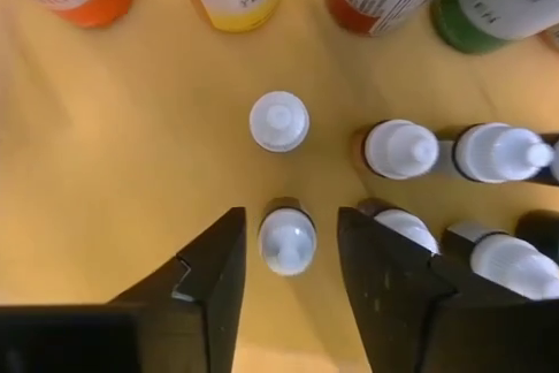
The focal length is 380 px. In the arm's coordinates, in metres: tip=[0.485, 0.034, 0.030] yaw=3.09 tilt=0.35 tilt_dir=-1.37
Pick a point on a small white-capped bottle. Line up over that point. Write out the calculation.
Small white-capped bottle: at (286, 238)
Going straight down, the gripper lands at: (299, 229)
Gap right in the picture ≈ -0.004 m
Gap up in the picture ≈ -0.002 m
Picture right, in the arm's axes = (cos(yaw), sin(yaw)) = (cos(3.09), sin(3.09)) = (-0.999, 0.052)
Picture up, in the arm's axes = (-sin(yaw), cos(yaw)) = (-0.052, -0.999)
Move = gap right × picture right + gap up × picture up = -0.004 × (-0.999, 0.052) + (-0.002) × (-0.052, -0.999) = (0.004, 0.002) m
Target = tip + move = (0.485, 0.034) + (0.004, 0.002) = (0.489, 0.036) m
Distance to move = √(0.004² + 0.002²) = 0.004 m
Lined up before the move (within 0.02 m)? 0.004 < 0.02, so yes
